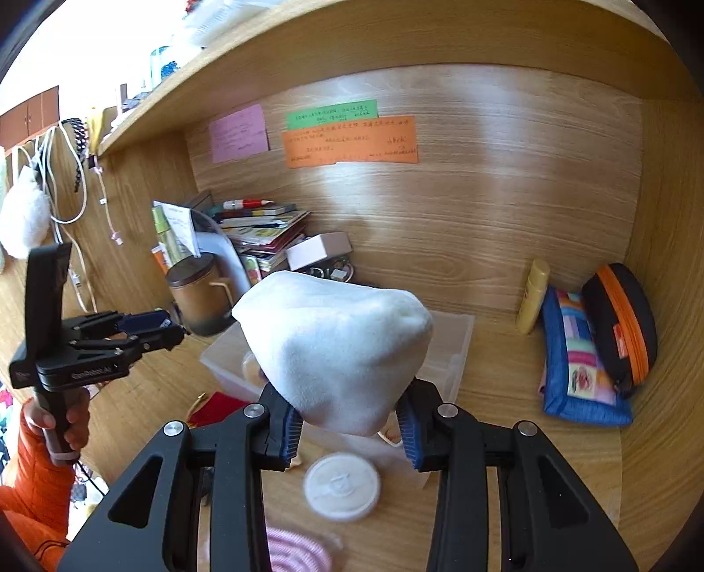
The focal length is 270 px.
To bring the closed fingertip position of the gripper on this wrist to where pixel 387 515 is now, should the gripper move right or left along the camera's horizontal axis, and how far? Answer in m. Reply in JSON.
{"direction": "right", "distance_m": 0.034}

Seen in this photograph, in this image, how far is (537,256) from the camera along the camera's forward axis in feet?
0.987

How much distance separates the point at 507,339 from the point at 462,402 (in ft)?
0.410

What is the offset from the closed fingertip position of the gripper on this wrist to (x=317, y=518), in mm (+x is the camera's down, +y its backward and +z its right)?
(163, -49, -28)

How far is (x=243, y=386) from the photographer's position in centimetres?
23.0

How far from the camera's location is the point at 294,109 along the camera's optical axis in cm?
33.1

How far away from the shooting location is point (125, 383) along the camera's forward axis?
0.325 metres

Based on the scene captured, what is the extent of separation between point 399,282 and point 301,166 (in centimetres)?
23.9

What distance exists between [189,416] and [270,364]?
0.961 feet

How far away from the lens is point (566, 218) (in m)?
0.253

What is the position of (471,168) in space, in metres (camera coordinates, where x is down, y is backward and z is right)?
(-0.153, -0.287, 0.153)

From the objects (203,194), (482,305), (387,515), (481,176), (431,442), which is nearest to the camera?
(431,442)

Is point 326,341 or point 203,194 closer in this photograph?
point 326,341

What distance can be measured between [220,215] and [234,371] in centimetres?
29.0

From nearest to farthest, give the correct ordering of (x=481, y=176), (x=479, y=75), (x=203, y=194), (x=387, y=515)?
(x=387, y=515)
(x=479, y=75)
(x=481, y=176)
(x=203, y=194)

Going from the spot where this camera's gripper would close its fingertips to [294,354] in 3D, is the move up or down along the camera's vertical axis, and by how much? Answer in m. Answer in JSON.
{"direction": "up", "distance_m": 0.019}

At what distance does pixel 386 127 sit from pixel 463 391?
33.4cm

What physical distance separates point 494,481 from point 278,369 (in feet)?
0.779

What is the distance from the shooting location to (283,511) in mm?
185

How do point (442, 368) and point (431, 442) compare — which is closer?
point (431, 442)

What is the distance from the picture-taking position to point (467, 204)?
316 mm

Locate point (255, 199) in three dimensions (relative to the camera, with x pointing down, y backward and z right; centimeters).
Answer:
(-15.6, -42.3, -15.4)

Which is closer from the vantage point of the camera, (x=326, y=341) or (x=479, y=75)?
(x=326, y=341)

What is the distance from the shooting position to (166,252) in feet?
1.262

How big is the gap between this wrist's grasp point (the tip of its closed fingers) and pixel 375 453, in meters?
0.106

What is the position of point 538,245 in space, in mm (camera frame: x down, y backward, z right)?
(-62, -294, 254)

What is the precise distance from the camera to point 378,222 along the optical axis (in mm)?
390
